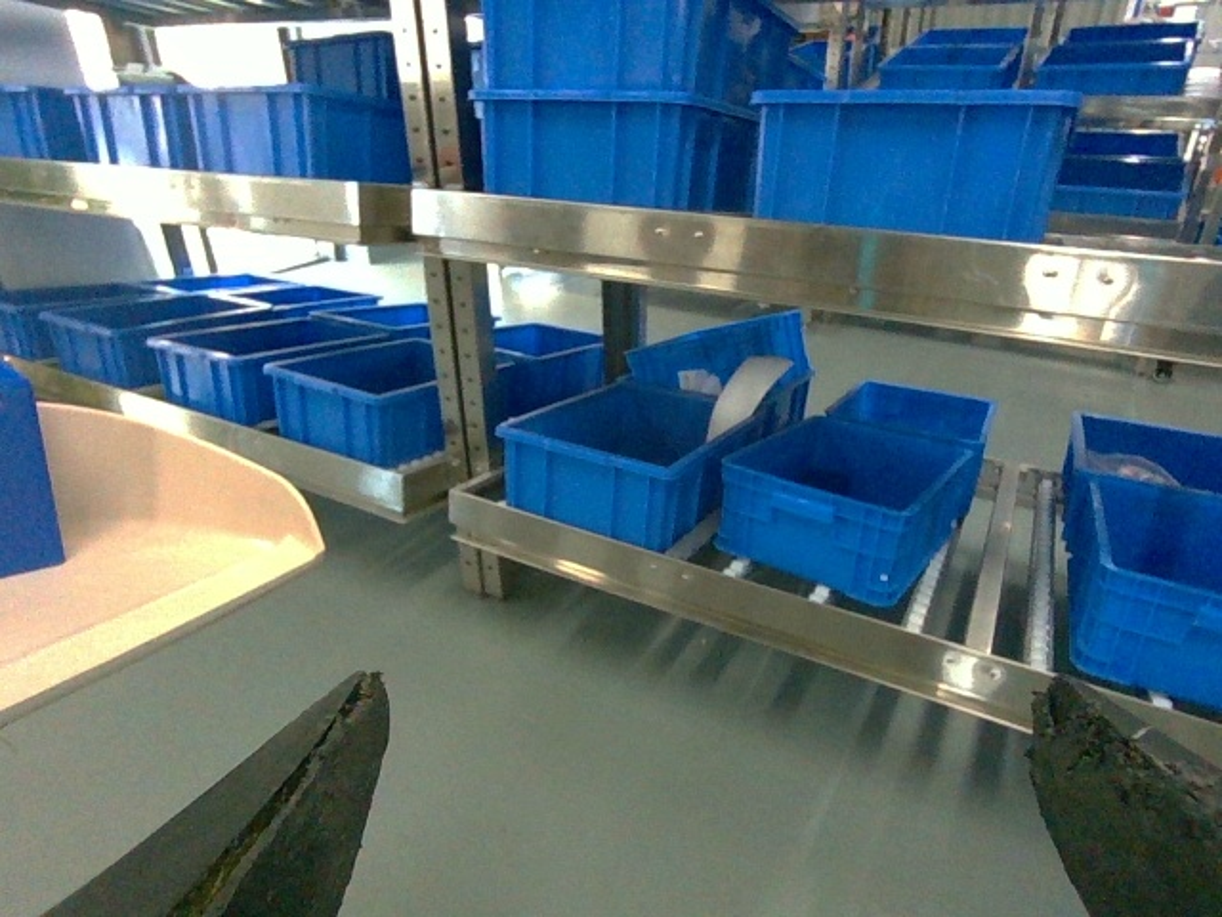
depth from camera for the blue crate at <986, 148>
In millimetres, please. 827 millimetres.
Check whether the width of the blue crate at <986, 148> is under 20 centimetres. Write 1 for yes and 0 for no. 1
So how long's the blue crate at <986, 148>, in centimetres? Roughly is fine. 33 centimetres.
